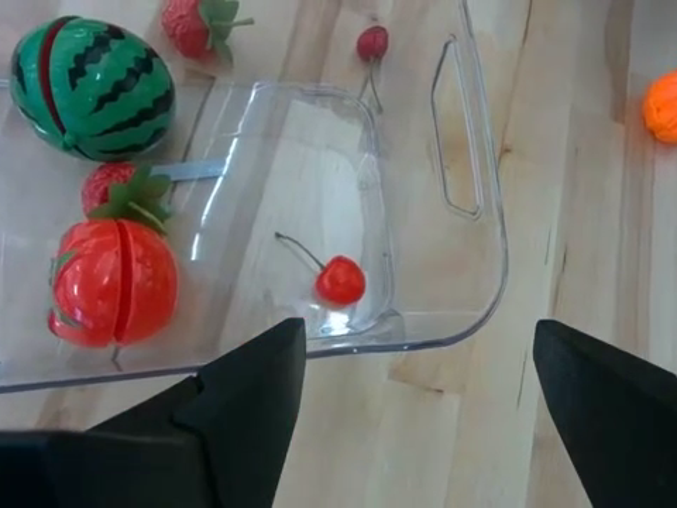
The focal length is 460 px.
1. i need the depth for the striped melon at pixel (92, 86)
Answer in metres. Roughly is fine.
0.19 metres
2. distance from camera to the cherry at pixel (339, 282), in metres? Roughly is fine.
0.23 metres
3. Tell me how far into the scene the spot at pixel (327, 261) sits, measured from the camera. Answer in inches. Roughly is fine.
10 inches
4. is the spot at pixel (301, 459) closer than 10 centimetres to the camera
no
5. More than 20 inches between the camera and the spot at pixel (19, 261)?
no
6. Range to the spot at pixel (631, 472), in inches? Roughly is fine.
3 inches
